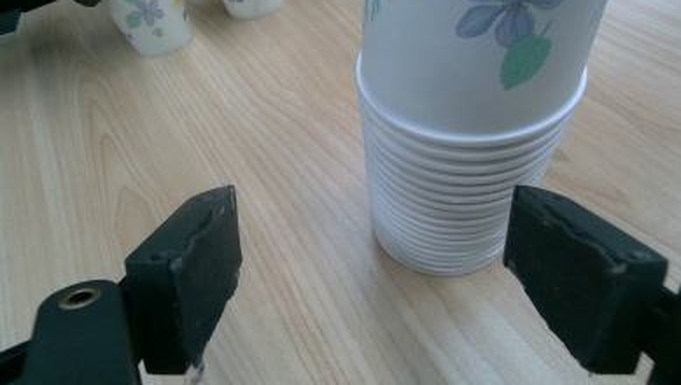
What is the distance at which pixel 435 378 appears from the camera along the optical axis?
15.8cm

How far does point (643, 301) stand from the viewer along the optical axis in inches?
2.47

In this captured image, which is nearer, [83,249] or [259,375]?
[259,375]

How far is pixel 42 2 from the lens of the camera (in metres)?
0.428

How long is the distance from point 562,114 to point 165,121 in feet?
0.833

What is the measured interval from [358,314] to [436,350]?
38mm

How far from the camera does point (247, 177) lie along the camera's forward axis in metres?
0.234

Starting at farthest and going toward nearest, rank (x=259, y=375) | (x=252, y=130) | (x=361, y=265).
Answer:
(x=252, y=130) > (x=361, y=265) > (x=259, y=375)

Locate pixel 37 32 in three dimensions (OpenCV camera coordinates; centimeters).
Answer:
(-30.2, -16.0, 37.7)

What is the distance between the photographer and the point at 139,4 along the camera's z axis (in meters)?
0.290

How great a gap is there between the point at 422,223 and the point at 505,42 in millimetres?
77

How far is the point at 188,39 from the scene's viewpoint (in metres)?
0.329

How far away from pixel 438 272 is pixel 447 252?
0.020 m

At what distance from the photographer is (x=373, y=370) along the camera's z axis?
16.3 centimetres

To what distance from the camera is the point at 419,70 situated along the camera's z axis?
0.098 metres

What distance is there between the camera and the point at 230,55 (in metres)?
0.312

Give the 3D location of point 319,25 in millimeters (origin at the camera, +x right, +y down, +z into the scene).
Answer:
(-18, -142, 321)

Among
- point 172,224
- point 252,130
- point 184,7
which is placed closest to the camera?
point 172,224

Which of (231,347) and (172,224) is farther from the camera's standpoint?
(231,347)

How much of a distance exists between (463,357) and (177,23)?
0.321m

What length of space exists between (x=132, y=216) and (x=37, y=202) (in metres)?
0.072

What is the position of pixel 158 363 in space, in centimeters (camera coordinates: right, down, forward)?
(-3.3, 3.1, 6.9)

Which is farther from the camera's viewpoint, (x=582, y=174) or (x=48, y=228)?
(x=48, y=228)
